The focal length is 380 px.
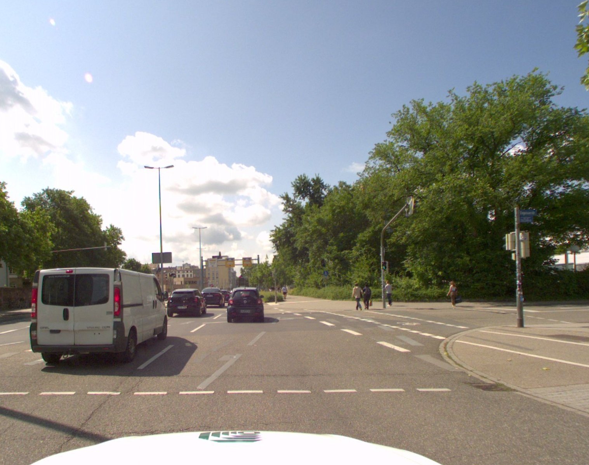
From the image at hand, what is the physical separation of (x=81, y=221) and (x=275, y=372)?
60324 mm

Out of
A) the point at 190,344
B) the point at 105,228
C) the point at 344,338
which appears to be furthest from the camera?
the point at 105,228

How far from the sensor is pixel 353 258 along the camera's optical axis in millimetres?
37672

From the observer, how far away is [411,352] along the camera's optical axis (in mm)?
9008

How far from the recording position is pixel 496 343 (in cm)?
1008

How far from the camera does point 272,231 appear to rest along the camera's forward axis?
205 ft

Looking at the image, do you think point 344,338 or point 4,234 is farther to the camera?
point 4,234

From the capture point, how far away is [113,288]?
634 centimetres

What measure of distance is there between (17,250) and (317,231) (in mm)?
28229

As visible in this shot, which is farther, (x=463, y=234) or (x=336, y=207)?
(x=336, y=207)

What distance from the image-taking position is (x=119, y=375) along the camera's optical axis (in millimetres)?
5904

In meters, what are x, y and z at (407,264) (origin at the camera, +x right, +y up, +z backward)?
(9.65, -2.99, -36.13)

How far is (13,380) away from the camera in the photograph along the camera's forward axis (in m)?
5.20

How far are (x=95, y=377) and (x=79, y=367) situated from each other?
101cm

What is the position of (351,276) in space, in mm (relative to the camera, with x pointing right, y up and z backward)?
(4935, -4075, -35819)

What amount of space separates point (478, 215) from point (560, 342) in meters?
20.7

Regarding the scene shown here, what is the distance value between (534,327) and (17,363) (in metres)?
14.6

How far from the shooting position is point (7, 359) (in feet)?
22.7

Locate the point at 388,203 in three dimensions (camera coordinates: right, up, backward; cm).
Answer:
(774, 227, -3551)

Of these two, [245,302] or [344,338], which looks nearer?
[344,338]

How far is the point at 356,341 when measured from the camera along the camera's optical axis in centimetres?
1050

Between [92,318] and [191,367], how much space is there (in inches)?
80.6

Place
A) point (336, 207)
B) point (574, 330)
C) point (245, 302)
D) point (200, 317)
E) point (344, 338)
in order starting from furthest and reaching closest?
point (336, 207)
point (200, 317)
point (245, 302)
point (574, 330)
point (344, 338)
